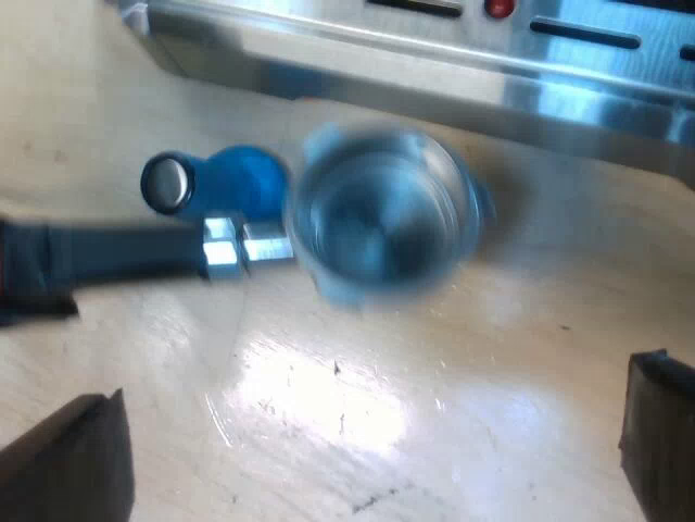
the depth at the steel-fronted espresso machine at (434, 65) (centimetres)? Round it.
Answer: I'd estimate 24 cm.
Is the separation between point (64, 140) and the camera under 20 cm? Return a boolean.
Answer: false
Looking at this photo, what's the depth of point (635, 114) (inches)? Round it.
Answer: About 9 in.
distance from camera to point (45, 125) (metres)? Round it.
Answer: Approximately 0.35 m.
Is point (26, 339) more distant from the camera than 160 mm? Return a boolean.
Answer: true
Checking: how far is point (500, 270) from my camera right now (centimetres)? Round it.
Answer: The camera is 29 cm from point (500, 270).
